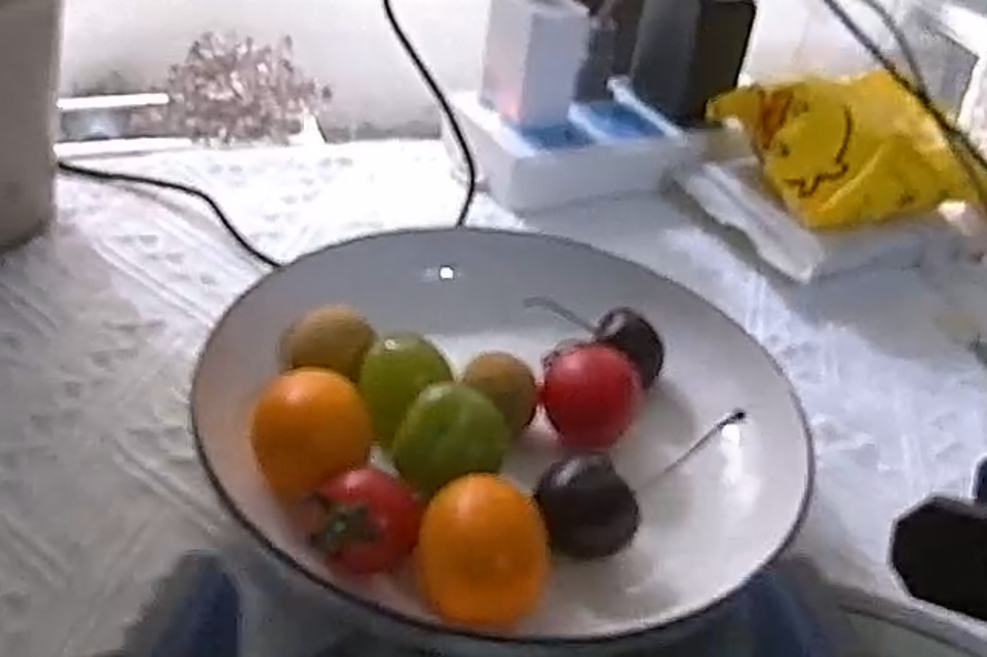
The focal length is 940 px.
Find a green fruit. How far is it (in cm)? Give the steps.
Position in the image: (455, 429)
Endpoints: (392, 458), (500, 413)
Span in pixels = √((500 - 392)² + (458 - 413)²) = 117 px
True span ≈ 3.1 cm
Depth = focal length · true span / span in pixels = 940 · 3.1 / 117 = 24.9 cm
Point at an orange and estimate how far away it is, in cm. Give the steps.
Position in the image: (479, 547)
Endpoints: (416, 551), (548, 551)
Span in pixels = 548 - 416 = 132 px
True span ≈ 3.2 cm
Depth = focal length · true span / span in pixels = 940 · 3.2 / 132 = 22.8 cm
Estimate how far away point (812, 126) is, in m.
0.392
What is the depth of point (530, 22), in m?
0.389
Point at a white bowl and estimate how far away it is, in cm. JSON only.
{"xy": [462, 290], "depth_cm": 32.8}
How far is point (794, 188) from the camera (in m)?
0.398
